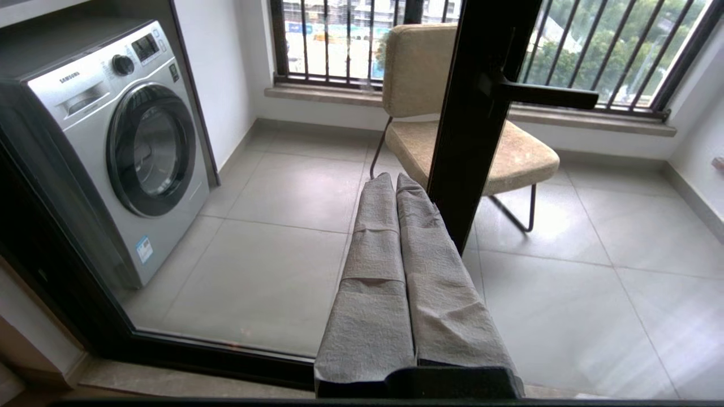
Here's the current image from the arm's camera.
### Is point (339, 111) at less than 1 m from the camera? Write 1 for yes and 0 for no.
0

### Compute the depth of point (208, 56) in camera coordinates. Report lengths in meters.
1.65 m

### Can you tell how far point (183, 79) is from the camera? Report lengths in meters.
1.45 m

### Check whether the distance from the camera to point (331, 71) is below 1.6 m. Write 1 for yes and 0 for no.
0

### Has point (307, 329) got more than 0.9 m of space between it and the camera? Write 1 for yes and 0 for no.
1

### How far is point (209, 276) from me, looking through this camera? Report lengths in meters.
1.47 m

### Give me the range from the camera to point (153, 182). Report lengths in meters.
1.33 m

